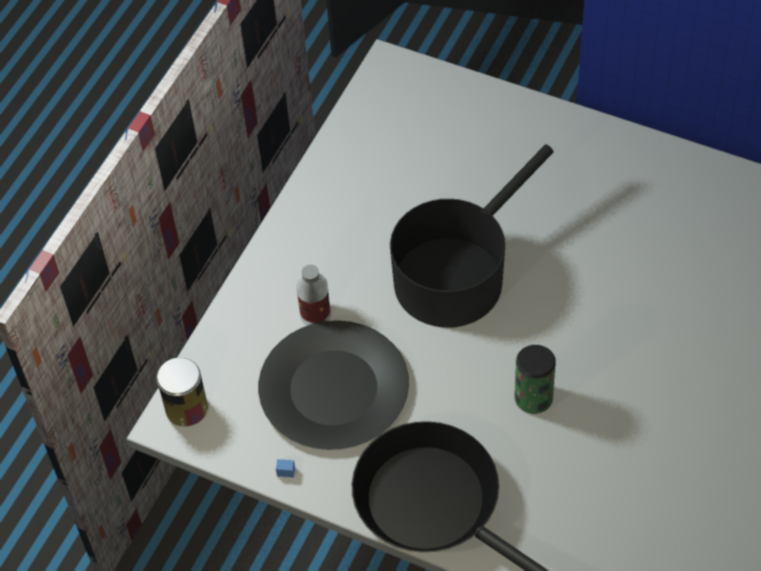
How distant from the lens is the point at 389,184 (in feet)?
10.708

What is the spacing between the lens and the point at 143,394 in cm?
343.5

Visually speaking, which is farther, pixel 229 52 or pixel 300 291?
pixel 229 52

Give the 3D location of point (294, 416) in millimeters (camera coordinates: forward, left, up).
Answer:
(2979, 145, -221)

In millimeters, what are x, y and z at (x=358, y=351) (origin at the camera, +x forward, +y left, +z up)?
(3050, 39, -114)

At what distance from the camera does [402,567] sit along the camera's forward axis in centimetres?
358.8

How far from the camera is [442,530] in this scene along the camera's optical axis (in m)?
2.851

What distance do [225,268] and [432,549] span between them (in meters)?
1.014

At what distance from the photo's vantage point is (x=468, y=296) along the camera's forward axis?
3.004 meters

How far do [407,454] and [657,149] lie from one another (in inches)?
31.26

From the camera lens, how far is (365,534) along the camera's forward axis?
2857 mm

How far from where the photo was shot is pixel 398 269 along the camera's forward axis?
9.883ft

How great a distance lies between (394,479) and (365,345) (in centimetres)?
26.2

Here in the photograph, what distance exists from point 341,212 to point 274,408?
436 mm

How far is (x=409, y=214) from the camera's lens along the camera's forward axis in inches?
121.54

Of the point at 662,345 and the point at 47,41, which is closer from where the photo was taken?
the point at 662,345

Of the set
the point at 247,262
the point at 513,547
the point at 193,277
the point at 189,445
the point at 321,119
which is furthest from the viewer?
the point at 321,119
